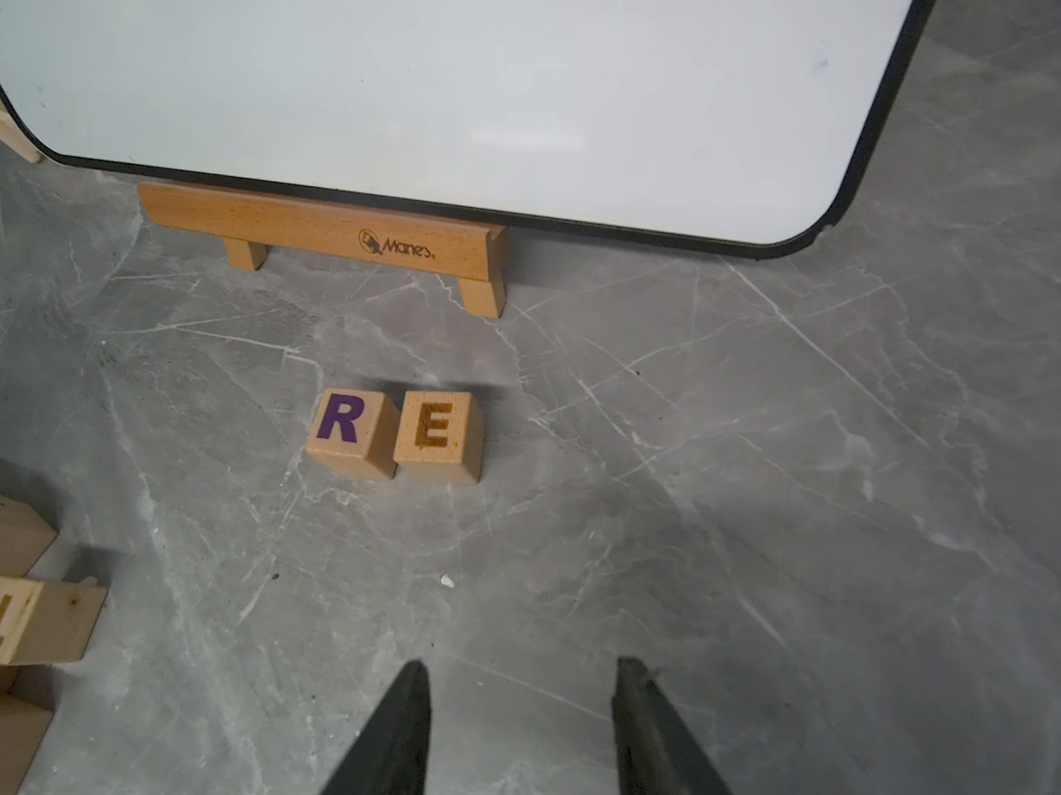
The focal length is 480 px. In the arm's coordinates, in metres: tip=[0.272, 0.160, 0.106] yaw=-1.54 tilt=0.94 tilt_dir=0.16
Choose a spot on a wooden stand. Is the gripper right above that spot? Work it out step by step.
Wooden stand: at (256, 220)
Spot straight below the gripper: (552, 681)
Error right in the image ~ -0.127 m
Error up in the image ~ 0.177 m
Image right, in the arm's axes = (cos(yaw), sin(yaw)) = (cos(-1.54), sin(-1.54)) = (0.031, -1.000)
Image up, in the arm's axes = (-sin(yaw), cos(yaw)) = (1.000, 0.031)
Move = error right * image right + error up * image up = -0.127 * (0.031, -1.000) + 0.177 * (1.000, 0.031) = (0.173, 0.132) m
Target = tip + move = (0.272, 0.160) + (0.173, 0.132) = (0.445, 0.292) m
Distance to move = sqrt(0.173**2 + 0.132**2) = 0.218 m
Lined up (within 0.02 m)? 0.218 >= 0.02, so no
